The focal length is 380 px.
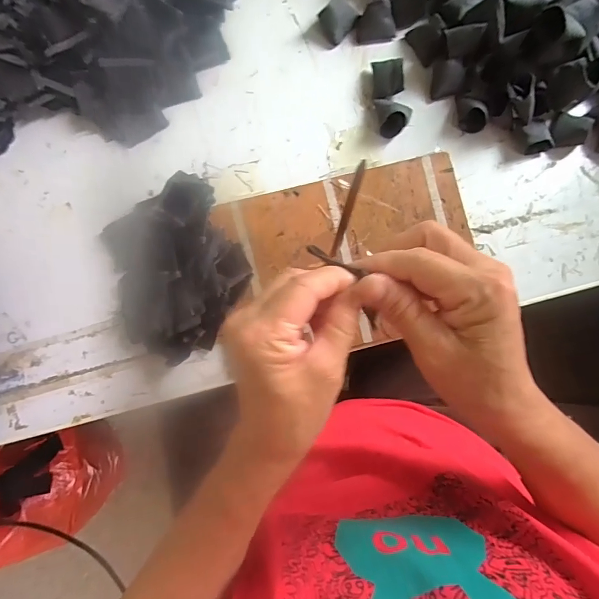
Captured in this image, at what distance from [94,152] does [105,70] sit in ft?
0.27

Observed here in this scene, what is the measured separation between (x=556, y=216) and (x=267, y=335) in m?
0.40

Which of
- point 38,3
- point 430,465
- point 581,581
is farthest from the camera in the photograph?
point 38,3

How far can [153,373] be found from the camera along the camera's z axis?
0.40 meters

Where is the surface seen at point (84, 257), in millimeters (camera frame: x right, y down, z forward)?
(-231, -45, 411)

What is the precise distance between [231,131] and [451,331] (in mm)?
342

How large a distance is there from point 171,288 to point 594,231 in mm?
452

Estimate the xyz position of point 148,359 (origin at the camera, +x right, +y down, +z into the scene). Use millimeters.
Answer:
(-160, 64, 404)

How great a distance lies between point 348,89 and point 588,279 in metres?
0.33

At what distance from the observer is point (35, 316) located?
41.0cm

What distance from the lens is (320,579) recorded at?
0.21 metres

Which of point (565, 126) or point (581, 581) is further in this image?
point (565, 126)

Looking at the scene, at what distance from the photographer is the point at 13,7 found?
387mm

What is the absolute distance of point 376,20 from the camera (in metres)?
0.42

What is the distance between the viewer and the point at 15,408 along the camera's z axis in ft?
1.31

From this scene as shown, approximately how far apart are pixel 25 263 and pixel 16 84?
184 mm

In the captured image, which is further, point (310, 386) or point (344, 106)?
point (344, 106)

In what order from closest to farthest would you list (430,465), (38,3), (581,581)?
(581,581) → (430,465) → (38,3)

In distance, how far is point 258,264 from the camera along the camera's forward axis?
1.307 ft

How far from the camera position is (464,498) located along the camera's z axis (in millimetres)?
253

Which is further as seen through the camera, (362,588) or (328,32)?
(328,32)

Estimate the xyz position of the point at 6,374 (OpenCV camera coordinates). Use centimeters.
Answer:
(-30.5, 7.8, 39.9)

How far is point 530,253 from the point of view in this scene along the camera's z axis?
1.366 feet
